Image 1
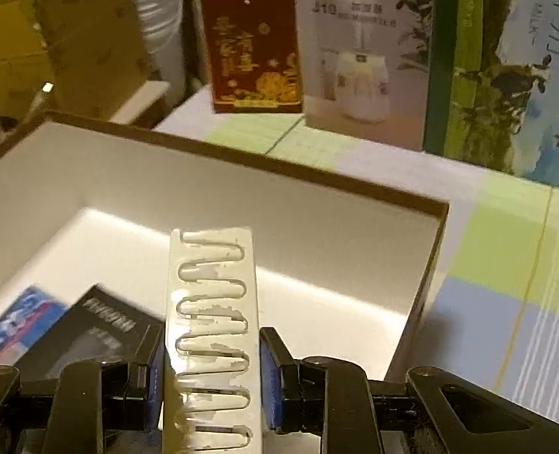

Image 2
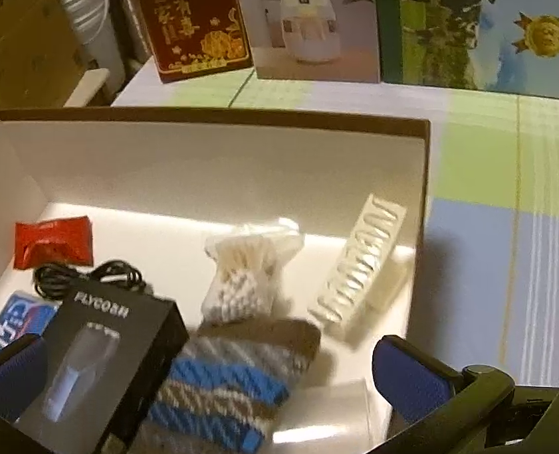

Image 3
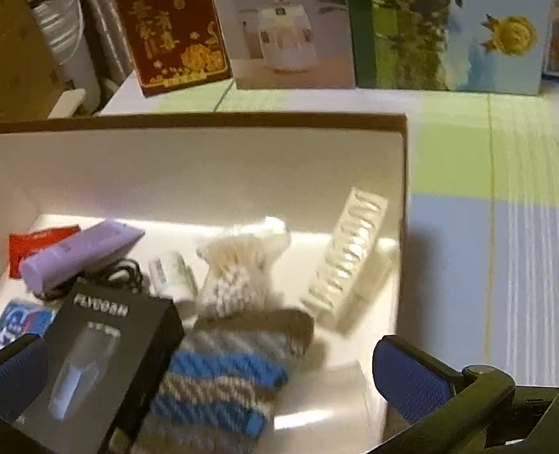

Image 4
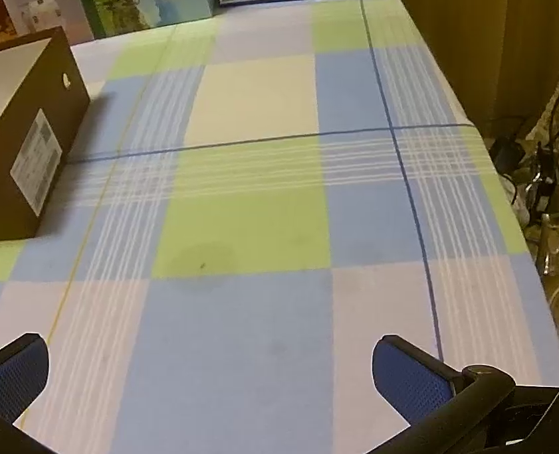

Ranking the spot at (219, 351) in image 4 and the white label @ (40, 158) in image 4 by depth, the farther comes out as the white label @ (40, 158) in image 4.
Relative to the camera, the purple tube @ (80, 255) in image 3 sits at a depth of 35 cm.
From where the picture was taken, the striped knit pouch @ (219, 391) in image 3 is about 26 cm away.
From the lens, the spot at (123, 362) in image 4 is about 34 cm away.
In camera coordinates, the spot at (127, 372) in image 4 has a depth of 34 cm.
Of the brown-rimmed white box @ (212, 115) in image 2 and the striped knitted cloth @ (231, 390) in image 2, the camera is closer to the striped knitted cloth.
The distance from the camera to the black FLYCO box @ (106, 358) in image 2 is 28 cm.
